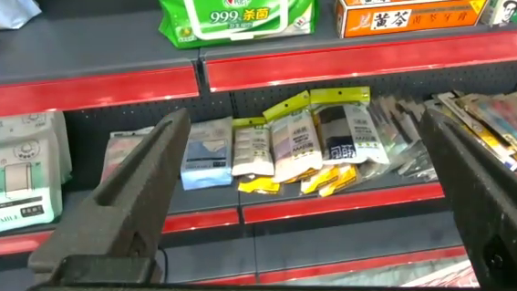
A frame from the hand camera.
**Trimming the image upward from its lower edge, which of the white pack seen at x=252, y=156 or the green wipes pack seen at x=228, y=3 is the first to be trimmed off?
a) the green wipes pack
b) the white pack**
b

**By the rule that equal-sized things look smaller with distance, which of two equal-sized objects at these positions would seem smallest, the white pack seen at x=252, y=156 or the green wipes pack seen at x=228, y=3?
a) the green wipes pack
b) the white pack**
b

